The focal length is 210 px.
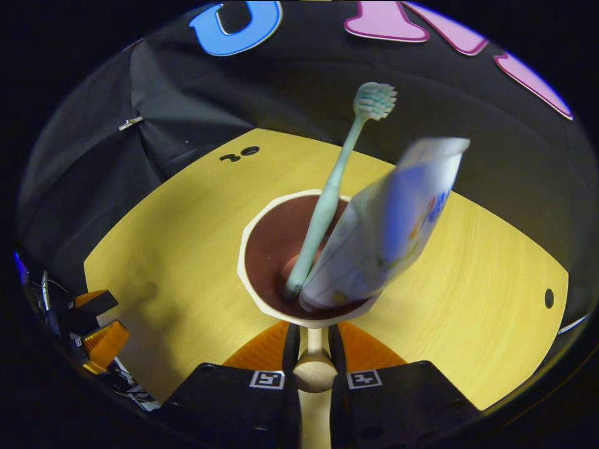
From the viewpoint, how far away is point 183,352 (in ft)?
0.634

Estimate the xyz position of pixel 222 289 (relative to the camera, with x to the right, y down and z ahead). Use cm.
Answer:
(-11.2, 10.4, 26.2)

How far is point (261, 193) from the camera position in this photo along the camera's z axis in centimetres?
39.3

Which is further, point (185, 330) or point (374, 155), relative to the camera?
point (374, 155)

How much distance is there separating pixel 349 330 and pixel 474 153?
0.347m

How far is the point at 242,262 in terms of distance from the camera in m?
0.098

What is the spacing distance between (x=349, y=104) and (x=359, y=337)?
412 mm

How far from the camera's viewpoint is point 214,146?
2.499 feet

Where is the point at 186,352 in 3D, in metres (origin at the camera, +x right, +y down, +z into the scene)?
(-0.165, 0.202, 0.193)

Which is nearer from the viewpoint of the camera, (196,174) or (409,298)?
(409,298)

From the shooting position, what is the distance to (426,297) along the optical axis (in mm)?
206

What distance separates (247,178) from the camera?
44.0 centimetres

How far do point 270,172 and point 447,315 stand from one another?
0.451m

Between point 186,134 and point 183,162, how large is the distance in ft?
0.539

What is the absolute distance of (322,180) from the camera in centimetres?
39.1

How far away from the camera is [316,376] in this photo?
0.212ft

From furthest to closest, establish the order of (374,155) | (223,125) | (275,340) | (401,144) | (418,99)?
(223,125), (374,155), (401,144), (418,99), (275,340)

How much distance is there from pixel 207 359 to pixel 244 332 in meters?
0.077

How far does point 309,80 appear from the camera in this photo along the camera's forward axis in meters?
0.305

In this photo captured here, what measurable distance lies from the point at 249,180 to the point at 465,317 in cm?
49.3

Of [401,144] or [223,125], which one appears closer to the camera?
[401,144]

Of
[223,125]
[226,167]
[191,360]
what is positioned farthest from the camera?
[223,125]

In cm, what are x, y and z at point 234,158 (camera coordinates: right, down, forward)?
(-18.7, -21.4, 52.3)
